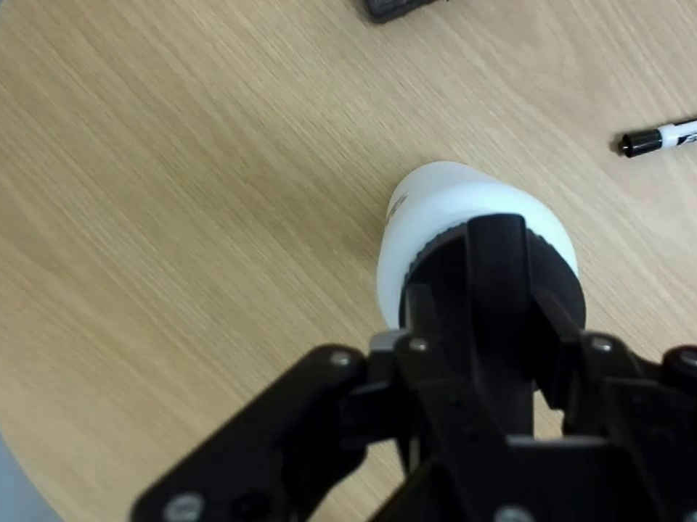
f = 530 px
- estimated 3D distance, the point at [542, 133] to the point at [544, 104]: 0.8 inches
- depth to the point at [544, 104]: 15.6 inches
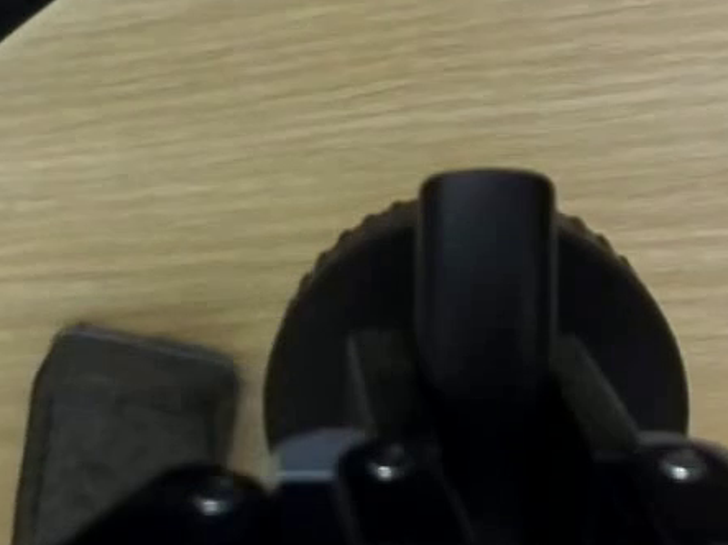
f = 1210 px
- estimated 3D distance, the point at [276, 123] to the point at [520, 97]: 2.3 inches
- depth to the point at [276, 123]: 11.8 inches
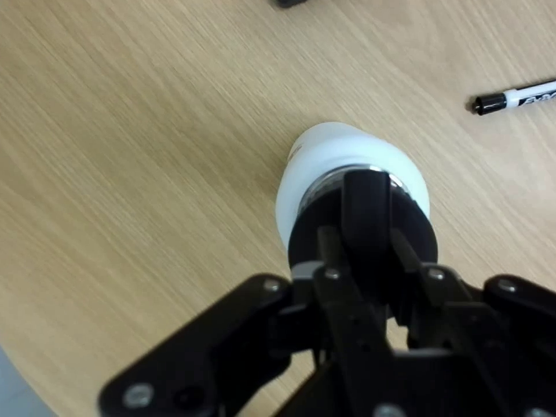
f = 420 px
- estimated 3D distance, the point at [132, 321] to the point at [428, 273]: 17.2 inches
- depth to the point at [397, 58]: 16.0 inches
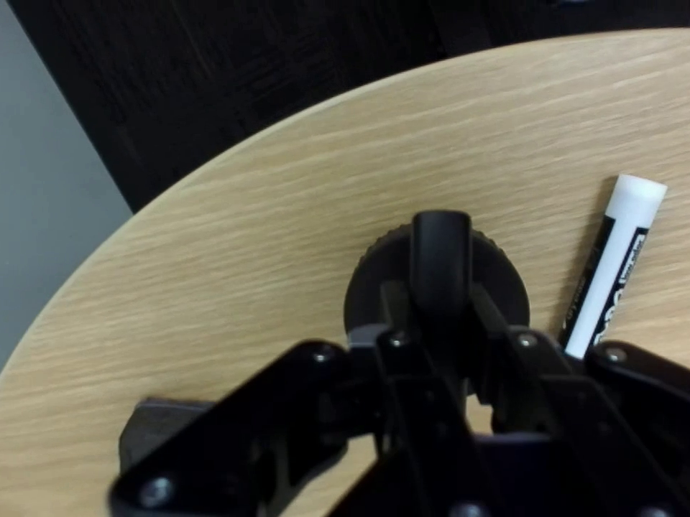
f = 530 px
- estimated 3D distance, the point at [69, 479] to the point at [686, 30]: 14.4 inches
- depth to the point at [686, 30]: 8.3 inches
